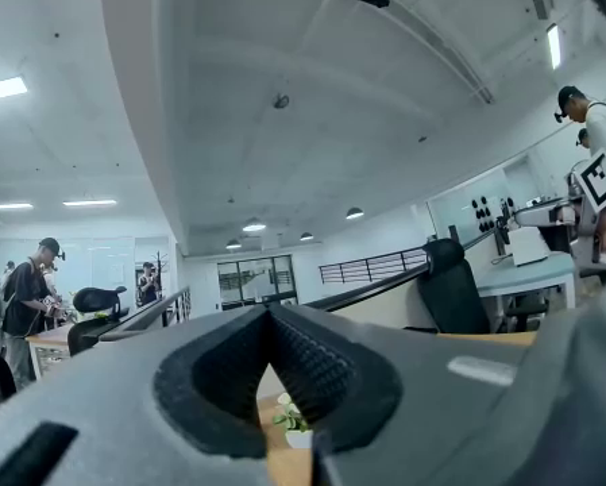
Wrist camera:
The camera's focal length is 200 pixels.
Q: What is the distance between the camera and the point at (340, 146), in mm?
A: Roughly 4159 mm from the viewpoint.
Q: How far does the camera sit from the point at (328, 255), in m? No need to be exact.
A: The depth is 7.78 m.
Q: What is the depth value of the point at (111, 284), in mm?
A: 3411 mm or so.
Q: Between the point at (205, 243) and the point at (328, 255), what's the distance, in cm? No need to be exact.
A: roughly 444 cm
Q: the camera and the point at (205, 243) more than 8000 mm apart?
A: No.
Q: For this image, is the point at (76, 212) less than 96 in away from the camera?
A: No.
